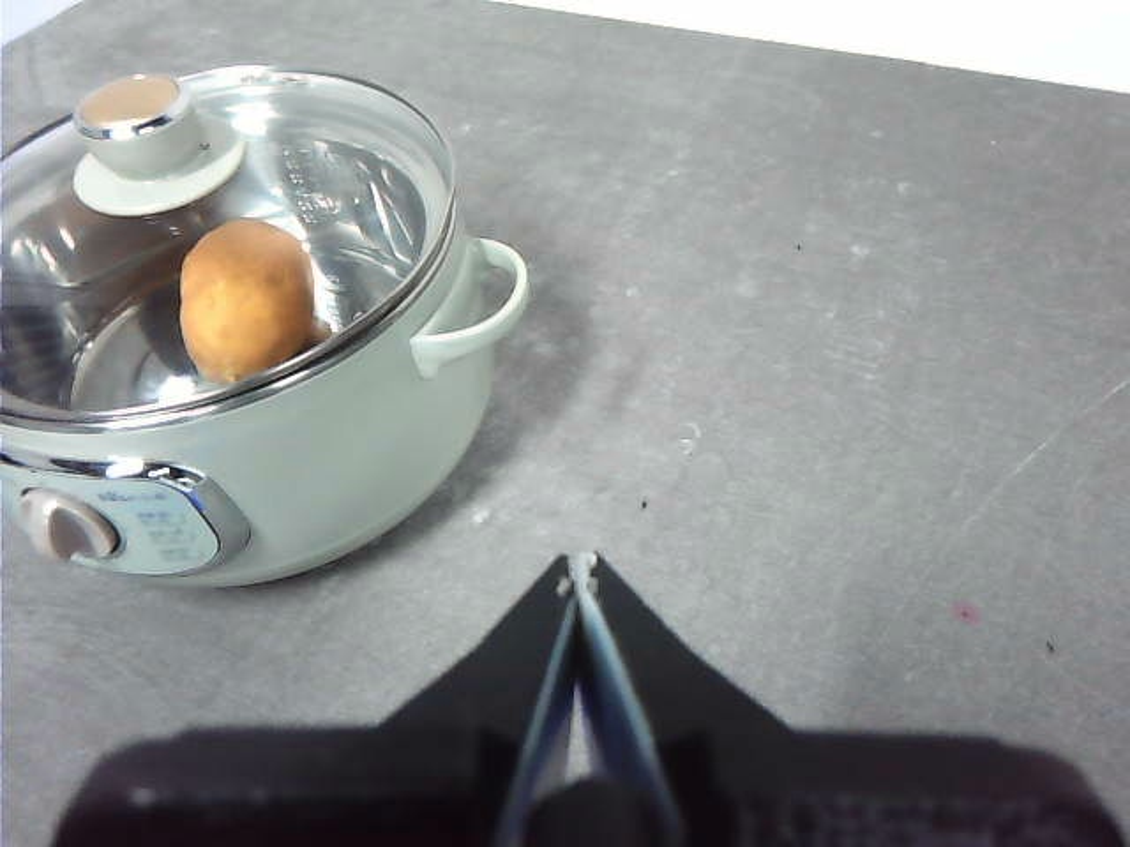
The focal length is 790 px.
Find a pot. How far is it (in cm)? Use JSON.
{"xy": [143, 468], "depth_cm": 29.5}
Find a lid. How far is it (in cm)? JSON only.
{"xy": [323, 157], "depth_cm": 41.6}
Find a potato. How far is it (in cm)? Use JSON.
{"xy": [244, 274], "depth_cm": 37.7}
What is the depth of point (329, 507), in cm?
34.7
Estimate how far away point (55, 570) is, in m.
0.403
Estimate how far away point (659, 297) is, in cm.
51.8
